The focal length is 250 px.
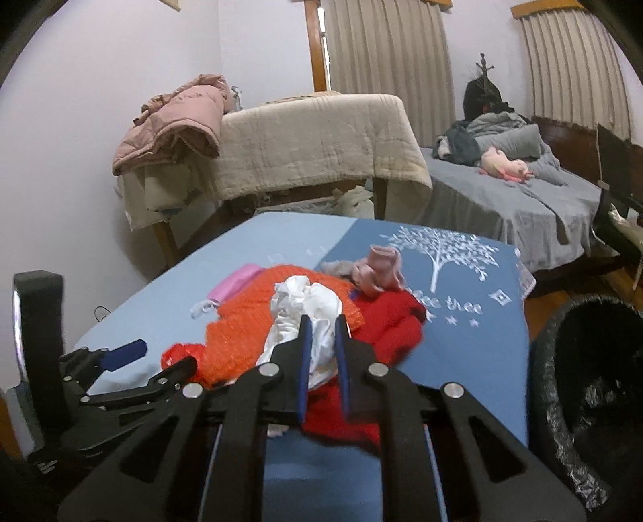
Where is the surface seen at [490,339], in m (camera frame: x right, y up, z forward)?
(0.180, -0.083, 0.212)

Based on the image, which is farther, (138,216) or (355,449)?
(138,216)

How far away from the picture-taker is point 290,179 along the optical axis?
73.0cm

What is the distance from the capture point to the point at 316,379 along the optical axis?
0.113 metres

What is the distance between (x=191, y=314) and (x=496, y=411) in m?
0.366

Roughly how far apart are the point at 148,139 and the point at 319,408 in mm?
850

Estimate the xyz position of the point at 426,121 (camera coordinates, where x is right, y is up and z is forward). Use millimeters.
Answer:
(1186, 1621, 2289)

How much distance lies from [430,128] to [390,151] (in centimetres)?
230.5

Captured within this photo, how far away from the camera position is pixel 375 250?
0.224 metres

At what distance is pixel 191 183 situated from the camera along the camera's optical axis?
2.236 feet

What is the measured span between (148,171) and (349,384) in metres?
0.895

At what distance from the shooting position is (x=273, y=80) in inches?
81.10

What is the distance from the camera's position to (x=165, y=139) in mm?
543

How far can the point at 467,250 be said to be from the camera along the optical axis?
36.5 centimetres

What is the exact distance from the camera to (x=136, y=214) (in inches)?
28.95

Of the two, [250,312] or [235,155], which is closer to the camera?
[250,312]

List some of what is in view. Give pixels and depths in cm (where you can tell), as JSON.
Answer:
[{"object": "black bin", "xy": [583, 382]}, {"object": "crumpled white tissue", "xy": [307, 309], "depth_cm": 13.1}, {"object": "orange net", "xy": [249, 329]}]

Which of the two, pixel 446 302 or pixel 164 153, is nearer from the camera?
pixel 446 302
